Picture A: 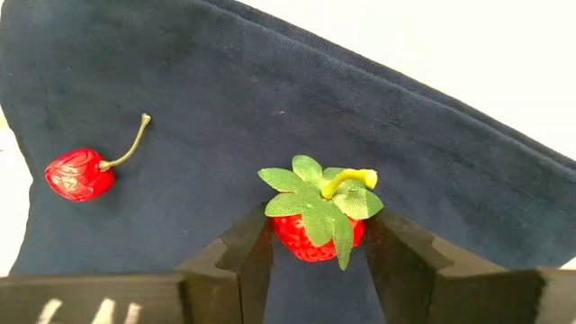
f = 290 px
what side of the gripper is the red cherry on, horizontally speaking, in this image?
left

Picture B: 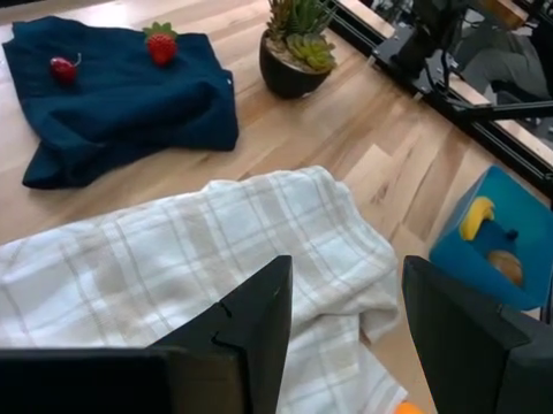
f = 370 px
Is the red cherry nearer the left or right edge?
left

